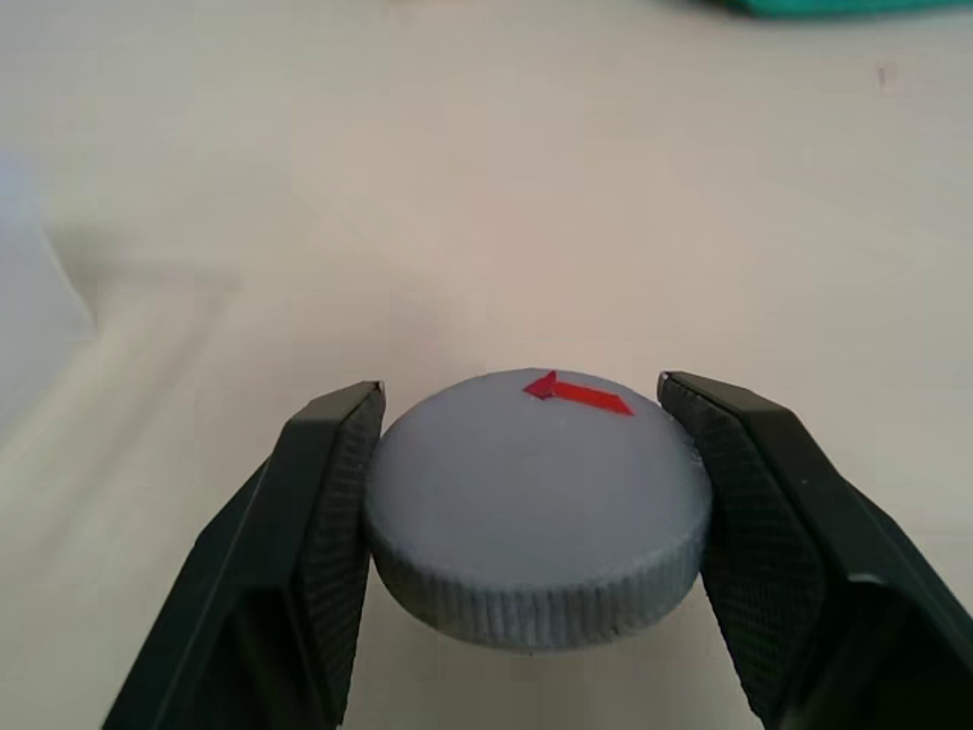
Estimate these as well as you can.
Can I get the width of the grey lid at (541, 501)? 43 mm
Tell me how far into the scene the grey lid at (541, 501) sits, measured from the camera. 74 mm
